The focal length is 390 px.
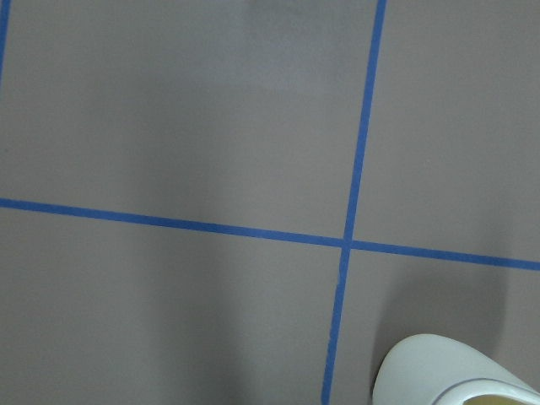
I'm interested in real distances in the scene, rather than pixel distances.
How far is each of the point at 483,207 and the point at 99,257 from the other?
42.8 cm

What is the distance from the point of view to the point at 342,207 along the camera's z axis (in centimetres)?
43.2

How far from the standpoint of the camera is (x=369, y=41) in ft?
1.40

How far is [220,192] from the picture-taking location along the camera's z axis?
0.43m

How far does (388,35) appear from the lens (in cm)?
42.5

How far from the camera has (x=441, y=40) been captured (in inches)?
16.83

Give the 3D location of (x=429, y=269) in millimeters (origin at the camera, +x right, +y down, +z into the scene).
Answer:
(177, 77, 438)

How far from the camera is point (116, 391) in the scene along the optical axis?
43.2 centimetres

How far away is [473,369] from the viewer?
33.5cm

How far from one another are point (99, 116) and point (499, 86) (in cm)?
43.9

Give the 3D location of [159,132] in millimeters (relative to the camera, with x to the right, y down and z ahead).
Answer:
(-120, -74, 423)

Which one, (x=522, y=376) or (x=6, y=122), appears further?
(x=522, y=376)

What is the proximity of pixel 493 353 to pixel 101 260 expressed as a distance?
453mm

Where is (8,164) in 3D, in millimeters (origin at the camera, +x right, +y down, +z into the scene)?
(-283, -39, 419)

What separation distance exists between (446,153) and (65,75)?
1.390ft

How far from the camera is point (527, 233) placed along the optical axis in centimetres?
44.0

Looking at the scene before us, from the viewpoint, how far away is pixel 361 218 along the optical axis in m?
0.43

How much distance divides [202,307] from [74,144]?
225 millimetres

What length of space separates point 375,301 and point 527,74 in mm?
305
